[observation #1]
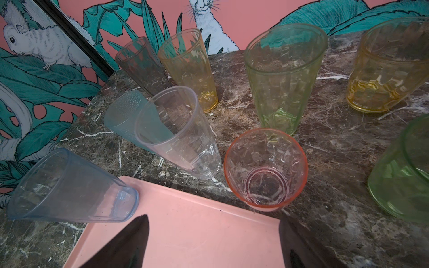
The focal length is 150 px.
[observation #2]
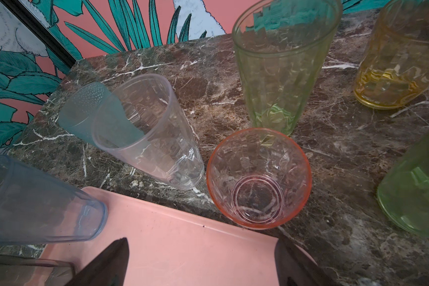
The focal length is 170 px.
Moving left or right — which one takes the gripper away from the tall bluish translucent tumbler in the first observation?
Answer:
Right
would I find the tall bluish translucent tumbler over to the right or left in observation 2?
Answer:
Left
